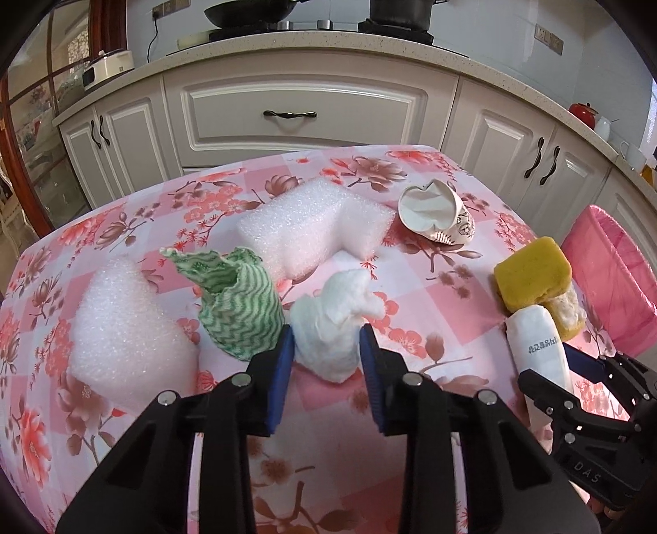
1. Roughly how much farther back than the spot at pixel (130,300) is the spot at pixel (537,186)? (in millimetres) Leave out the unit.
420
2. How far away does the spot at pixel (453,366) sit from the point where this was shot? (in millimetres) Leave out the unit.
146
3. How far back from the lens is the spot at pixel (484,111)? (in millimetres) Leave out the unit.
409
4. Tell me which of the spot at pixel (147,180) and the spot at pixel (476,330) sits nearer to the lens.
spot at pixel (476,330)
5. Distance of the spot at pixel (228,323) from camera < 220 millimeters?
yes
